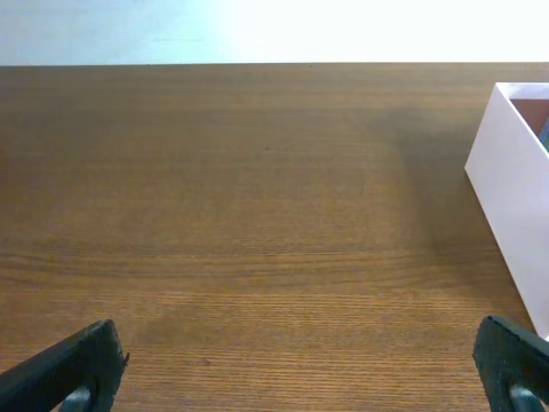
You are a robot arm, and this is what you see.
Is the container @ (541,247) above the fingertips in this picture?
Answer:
Yes
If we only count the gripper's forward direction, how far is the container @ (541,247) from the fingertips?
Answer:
~5.5 inches
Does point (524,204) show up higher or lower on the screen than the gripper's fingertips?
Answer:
Higher
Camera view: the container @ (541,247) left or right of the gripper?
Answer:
Right
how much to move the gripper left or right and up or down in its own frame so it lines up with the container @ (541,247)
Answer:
6.3 inches to the right, then 2.4 inches down
